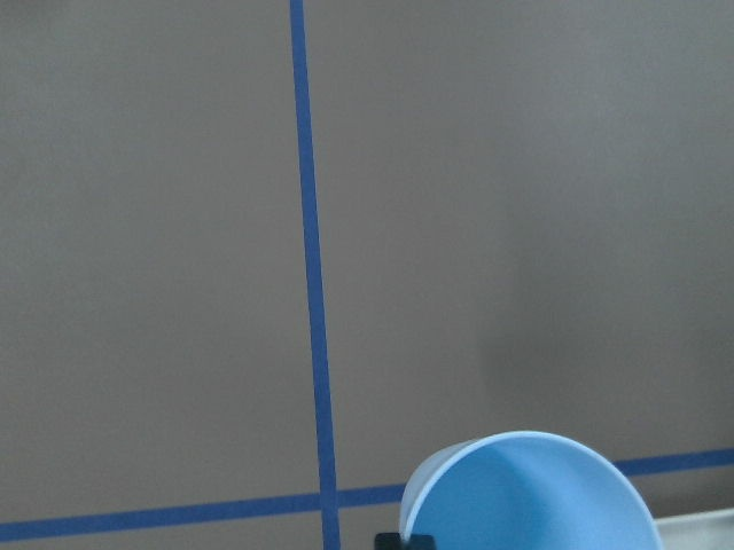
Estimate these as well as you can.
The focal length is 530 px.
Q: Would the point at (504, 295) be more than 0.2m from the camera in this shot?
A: Yep
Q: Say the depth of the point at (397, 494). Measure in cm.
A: ~32.0cm
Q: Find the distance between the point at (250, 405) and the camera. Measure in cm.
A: ~32.8cm
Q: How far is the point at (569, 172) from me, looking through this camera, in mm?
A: ~382mm
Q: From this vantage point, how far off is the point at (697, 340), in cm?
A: ~35.6cm
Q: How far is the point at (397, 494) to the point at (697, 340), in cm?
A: ~22.4cm
